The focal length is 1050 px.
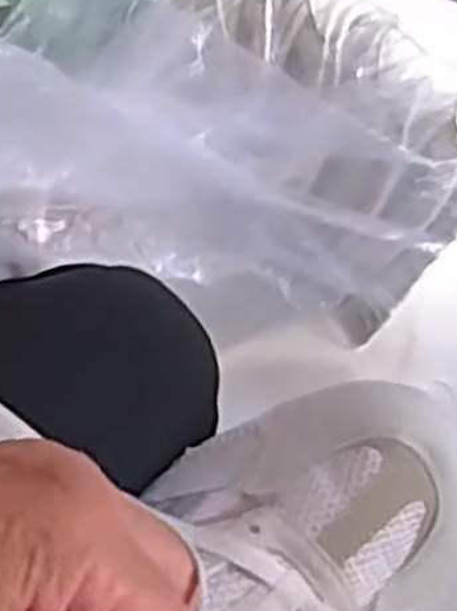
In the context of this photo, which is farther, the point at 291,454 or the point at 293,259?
the point at 293,259

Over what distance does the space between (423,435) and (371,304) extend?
382 millimetres

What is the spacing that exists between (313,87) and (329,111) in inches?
1.44

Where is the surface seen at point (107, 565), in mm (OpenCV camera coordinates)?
(-31, 66, 278)

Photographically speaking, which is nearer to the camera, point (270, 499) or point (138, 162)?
point (270, 499)

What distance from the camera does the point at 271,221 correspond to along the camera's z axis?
767mm

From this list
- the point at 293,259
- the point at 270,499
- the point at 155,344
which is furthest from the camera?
the point at 293,259

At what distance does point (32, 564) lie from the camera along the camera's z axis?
0.265 meters

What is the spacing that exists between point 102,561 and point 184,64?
0.656 meters

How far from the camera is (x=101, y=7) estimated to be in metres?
0.904

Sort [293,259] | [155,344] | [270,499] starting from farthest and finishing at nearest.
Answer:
[293,259], [155,344], [270,499]

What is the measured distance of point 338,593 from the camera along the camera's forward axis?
0.378 meters

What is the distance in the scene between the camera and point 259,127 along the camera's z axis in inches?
33.34

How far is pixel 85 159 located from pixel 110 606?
53.8 cm

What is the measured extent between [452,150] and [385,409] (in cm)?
45.6

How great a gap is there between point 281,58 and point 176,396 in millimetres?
513

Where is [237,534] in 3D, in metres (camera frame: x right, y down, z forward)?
(0.003, 0.080, 0.379)

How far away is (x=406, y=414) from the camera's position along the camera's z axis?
15.68 inches

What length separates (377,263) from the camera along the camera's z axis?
0.785 m

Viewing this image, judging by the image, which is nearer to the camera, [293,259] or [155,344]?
[155,344]

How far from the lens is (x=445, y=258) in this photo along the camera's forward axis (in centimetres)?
91.0

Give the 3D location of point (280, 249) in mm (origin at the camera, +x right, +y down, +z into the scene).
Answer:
(38, -42, 771)

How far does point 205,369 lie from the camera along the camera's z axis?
1.429ft
